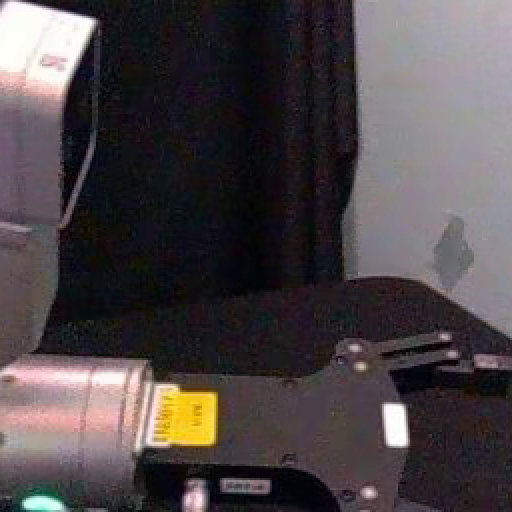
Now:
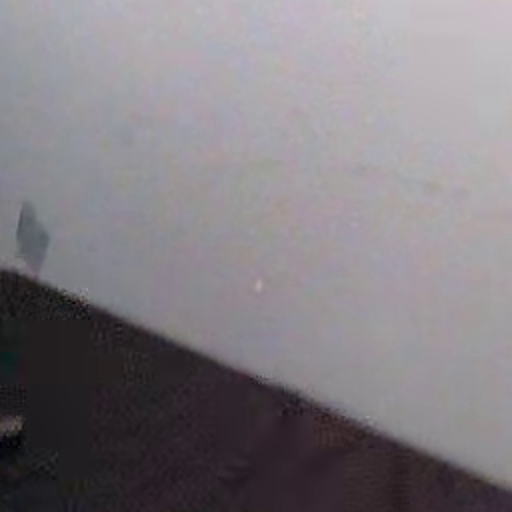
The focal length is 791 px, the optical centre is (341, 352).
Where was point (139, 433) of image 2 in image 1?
out of view
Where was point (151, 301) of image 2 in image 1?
out of view
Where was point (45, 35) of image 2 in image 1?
out of view
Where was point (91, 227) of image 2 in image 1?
out of view
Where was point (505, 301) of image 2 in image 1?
out of view
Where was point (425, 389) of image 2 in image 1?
out of view
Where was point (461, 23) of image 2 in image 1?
out of view
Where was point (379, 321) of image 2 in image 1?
out of view
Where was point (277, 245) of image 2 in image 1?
out of view
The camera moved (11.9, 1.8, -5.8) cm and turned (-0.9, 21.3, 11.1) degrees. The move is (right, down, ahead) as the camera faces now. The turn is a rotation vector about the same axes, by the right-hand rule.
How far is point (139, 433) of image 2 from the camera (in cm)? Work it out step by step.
Match in image 1: out of view, so can't triangulate
Estimated depth ≈ 54.8 cm
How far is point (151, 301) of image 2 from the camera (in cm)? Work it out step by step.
Match in image 1: out of view, so can't triangulate
Estimated depth ≈ 69.4 cm
